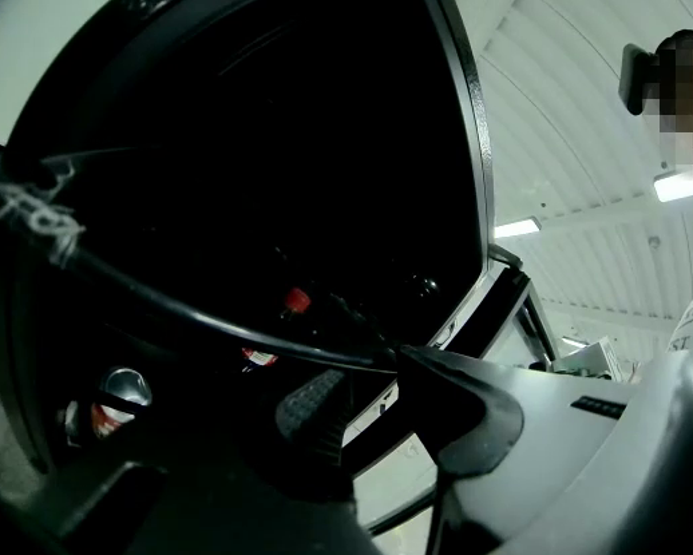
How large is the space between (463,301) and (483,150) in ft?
0.626

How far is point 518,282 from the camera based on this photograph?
0.676 ft

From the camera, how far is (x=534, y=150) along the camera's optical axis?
3.707ft

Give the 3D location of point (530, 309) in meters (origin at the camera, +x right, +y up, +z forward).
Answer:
(0.256, -0.054, 0.220)

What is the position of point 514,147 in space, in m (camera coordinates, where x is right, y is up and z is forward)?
(1.578, 1.206, 1.286)

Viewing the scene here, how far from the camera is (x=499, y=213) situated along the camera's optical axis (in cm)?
215.5

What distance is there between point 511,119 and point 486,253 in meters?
2.009

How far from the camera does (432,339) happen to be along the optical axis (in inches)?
9.54

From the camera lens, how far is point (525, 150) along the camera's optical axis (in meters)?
1.209

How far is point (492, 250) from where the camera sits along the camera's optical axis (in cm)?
21.5

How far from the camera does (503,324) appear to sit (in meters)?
0.202

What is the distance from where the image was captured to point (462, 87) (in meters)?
0.073

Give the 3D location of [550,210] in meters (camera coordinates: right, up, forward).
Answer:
(2.164, 0.657, 1.447)

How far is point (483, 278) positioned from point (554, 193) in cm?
224.2

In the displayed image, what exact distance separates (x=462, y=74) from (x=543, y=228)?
276.0 centimetres

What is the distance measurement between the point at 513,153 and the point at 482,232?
219.8cm

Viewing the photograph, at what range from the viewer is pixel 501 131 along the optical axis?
1.265m
